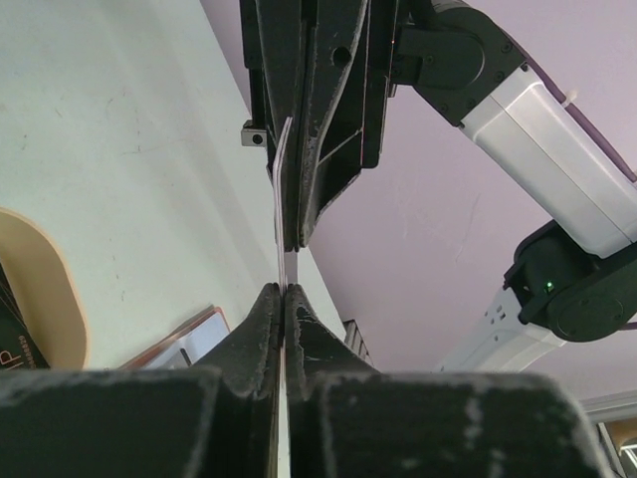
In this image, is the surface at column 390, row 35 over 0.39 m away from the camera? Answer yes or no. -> No.
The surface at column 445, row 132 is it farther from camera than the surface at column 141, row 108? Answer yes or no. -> Yes.
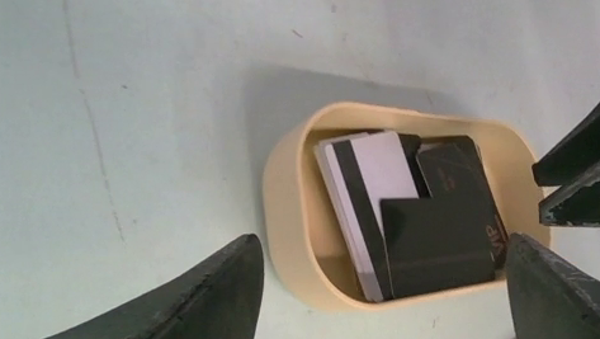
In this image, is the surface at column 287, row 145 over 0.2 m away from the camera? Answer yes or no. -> Yes.
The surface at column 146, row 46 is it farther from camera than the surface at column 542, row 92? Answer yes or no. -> No.
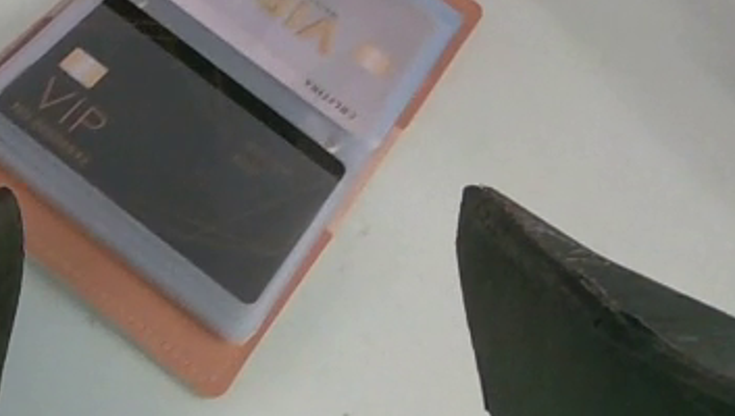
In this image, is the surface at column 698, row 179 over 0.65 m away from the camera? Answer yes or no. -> No.
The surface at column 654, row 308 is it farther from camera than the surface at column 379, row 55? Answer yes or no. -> No.
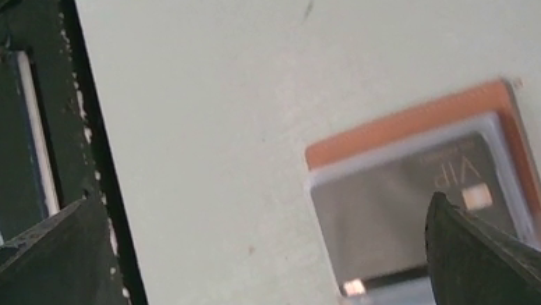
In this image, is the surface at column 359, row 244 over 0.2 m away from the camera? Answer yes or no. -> Yes.
